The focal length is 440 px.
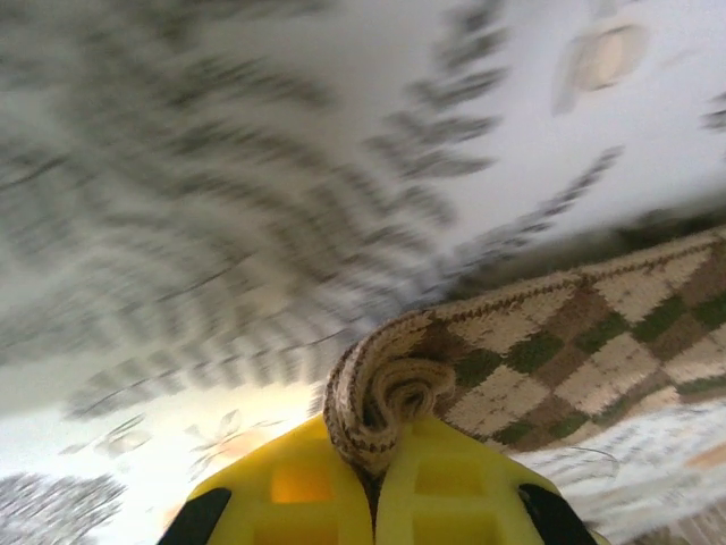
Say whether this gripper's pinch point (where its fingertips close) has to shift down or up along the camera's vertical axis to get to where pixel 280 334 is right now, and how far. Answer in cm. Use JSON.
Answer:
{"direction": "up", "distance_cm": 2.4}

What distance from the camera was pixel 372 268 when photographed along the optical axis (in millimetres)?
71

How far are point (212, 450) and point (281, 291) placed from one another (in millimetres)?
53

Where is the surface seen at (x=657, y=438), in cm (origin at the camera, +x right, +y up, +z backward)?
(13.8, -7.9, -20.8)

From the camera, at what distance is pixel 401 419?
0.278 feet

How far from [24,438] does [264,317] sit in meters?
0.051

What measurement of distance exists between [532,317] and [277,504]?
5.6 centimetres

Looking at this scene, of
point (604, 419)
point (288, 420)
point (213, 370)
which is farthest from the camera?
point (604, 419)

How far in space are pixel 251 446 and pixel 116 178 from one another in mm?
75

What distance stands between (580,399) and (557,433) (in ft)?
0.053

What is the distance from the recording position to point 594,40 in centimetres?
5.3

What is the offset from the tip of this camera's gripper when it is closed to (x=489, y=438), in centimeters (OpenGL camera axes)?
(3.0, -0.9, -2.1)

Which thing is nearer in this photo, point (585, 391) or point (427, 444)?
point (427, 444)

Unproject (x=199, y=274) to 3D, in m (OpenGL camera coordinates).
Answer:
(-0.024, 0.000, -0.063)

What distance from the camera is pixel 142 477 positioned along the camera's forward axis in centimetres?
10.1

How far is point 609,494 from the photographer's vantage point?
279 mm

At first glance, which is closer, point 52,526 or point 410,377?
point 410,377

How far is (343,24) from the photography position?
0.045 meters

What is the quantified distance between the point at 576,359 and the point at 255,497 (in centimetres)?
7.4

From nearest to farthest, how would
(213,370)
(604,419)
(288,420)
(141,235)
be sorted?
(141,235) → (213,370) → (288,420) → (604,419)

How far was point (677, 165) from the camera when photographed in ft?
0.241

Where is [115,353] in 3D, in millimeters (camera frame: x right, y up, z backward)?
(-40, -13, -70)

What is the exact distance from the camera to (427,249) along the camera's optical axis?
0.235ft

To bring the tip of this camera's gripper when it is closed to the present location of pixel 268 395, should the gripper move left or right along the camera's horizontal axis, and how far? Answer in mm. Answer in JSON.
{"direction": "left", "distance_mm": 22}

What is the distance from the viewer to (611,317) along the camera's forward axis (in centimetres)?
9.1

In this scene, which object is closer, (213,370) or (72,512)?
(213,370)

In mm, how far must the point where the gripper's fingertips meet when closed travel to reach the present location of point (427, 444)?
21
